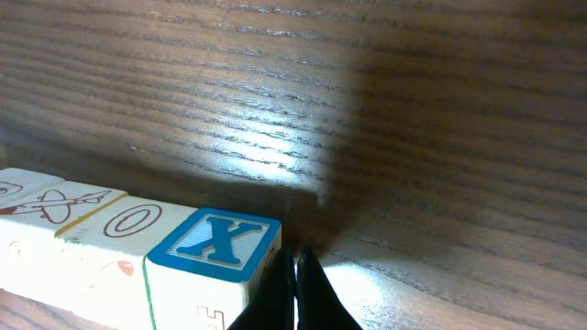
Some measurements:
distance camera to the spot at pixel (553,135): 6.8 centimeters
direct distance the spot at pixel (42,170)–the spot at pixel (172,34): 8.5 centimeters
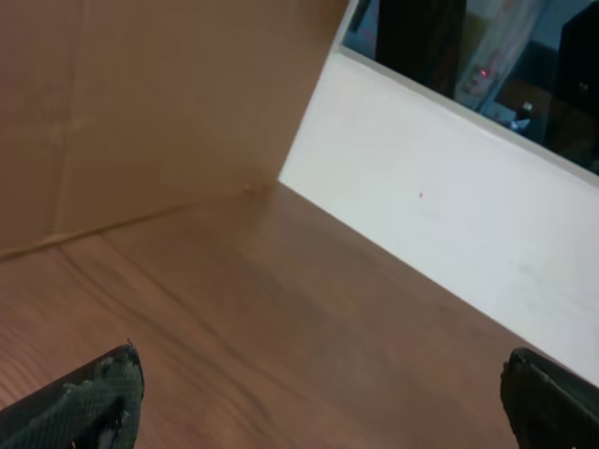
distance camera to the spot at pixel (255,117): 86.8 centimeters
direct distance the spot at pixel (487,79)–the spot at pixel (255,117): 50.0 centimeters
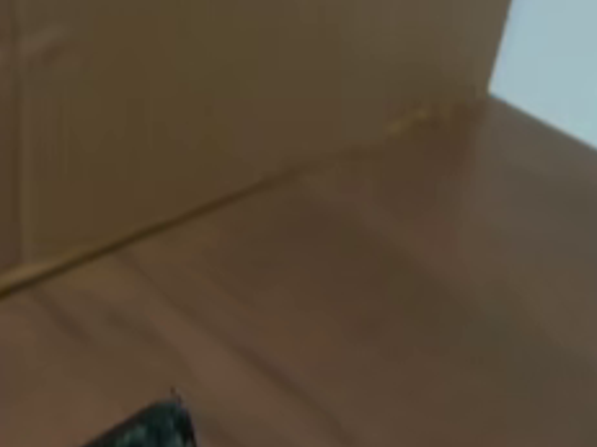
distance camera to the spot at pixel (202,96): 72.3 centimeters
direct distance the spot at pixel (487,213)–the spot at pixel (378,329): 22.0 centimeters
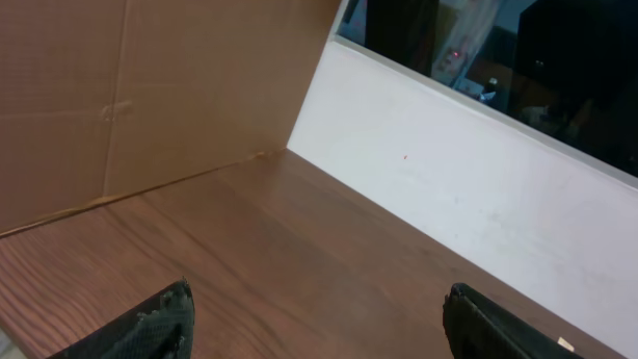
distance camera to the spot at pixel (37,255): 47.5 centimeters
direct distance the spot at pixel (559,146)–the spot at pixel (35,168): 101.8 centimeters
